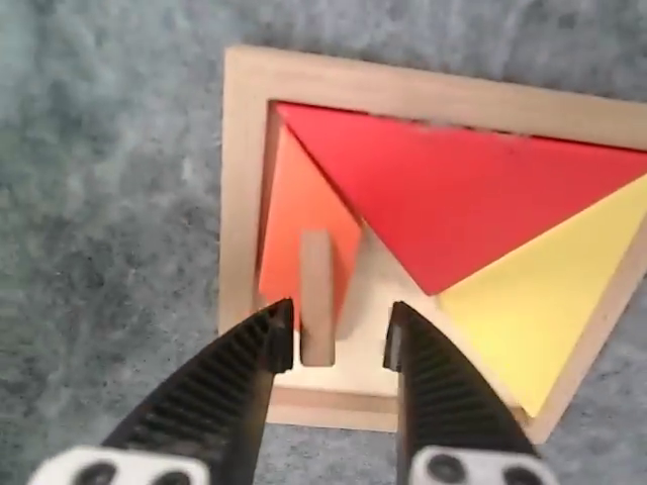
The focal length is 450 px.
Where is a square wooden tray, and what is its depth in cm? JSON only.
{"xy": [244, 182], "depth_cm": 11.8}
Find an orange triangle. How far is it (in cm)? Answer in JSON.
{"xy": [303, 218], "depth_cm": 12.1}
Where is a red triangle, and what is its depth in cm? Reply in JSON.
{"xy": [454, 201], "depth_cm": 11.7}
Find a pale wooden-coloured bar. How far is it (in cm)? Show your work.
Location: (316, 298)
Opposite edges: (315, 231), (318, 366)
Span in the image = √((318 − 315)² + (366 − 231)²) = 135 px
Actual span ≈ 3.8 cm
Distance from the camera = focal length × actual span ÷ span in the image = 450 × 3.8 ÷ 135 = 12.7 cm
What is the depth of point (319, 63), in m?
0.102
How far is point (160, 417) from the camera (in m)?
0.083
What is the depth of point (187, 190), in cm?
12.7
